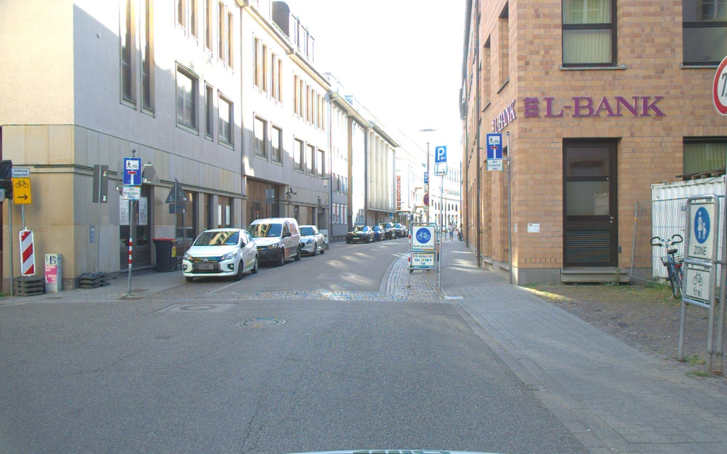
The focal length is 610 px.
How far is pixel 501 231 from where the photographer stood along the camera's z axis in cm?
1810

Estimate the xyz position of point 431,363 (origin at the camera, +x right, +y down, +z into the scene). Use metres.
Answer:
(0.69, 1.49, 6.79)

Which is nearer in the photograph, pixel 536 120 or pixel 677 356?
pixel 677 356

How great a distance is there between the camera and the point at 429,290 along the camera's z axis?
593 inches

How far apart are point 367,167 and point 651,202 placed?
52.5m

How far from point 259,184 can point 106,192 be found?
62.7 ft

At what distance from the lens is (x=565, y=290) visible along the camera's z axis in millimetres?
13778

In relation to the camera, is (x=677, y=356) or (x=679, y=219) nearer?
(x=677, y=356)

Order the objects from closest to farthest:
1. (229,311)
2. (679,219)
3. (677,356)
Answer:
(677,356)
(229,311)
(679,219)

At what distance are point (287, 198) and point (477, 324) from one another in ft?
98.7

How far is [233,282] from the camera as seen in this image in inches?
687

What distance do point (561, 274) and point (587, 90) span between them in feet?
14.7

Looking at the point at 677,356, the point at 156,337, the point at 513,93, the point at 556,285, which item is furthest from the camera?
the point at 513,93

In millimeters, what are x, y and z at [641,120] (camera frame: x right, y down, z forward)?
(6836, -2451, 15358)

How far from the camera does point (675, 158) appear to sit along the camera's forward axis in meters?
15.2

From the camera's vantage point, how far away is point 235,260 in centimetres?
1766

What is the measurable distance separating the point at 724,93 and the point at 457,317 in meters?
9.93

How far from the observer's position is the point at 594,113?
1522 centimetres

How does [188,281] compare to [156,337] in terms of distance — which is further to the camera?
[188,281]

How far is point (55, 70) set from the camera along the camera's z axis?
15348 millimetres

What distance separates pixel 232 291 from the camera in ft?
48.6

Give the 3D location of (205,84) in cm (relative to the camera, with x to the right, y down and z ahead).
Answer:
(-676, -546, 2514)

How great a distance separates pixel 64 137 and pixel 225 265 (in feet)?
17.2
